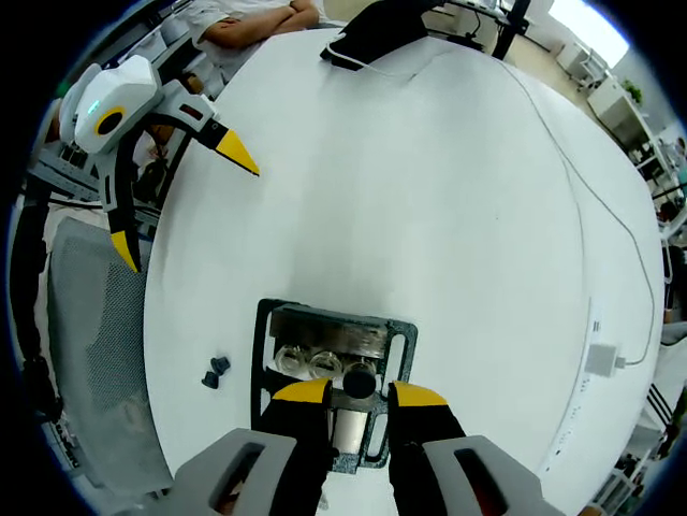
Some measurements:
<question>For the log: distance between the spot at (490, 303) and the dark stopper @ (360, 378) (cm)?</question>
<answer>~14.1 cm</answer>
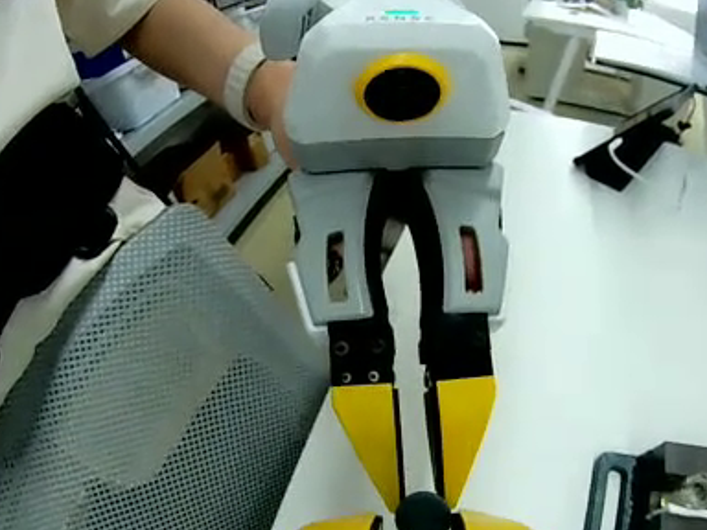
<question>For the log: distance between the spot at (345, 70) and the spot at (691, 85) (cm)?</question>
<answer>~53.7 cm</answer>
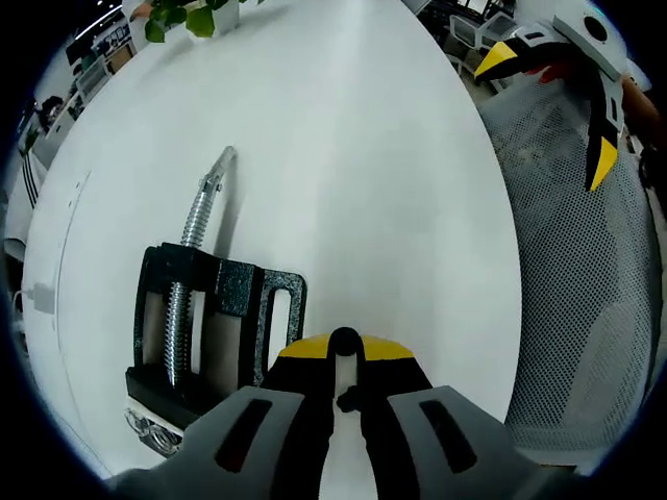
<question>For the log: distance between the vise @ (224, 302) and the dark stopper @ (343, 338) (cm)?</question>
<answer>~7.2 cm</answer>
